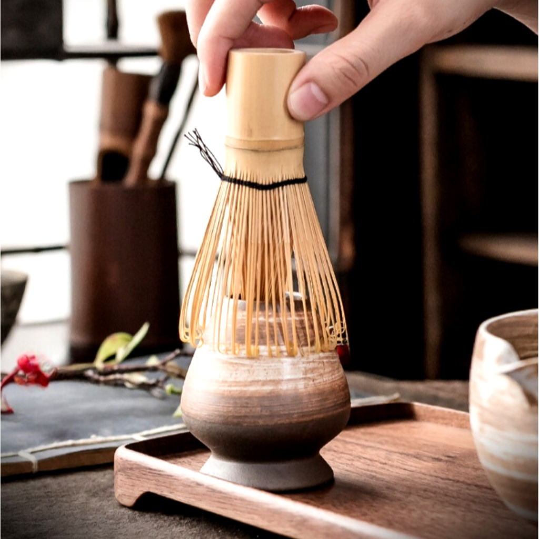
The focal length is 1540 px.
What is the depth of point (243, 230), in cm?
51.4
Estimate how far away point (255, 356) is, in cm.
50.8
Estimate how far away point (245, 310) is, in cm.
51.7
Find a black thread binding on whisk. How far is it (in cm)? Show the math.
Location: (224, 178)
Opposite edges: (185, 137), (306, 182)
Size in the image = sqrt((306 - 185)^2 + (182 - 137)^2) = 129 px
Real size: about 4.5 cm
Depth = focal length * real size / size in the image = 1540 * 4.5 / 129 = 53.7 cm
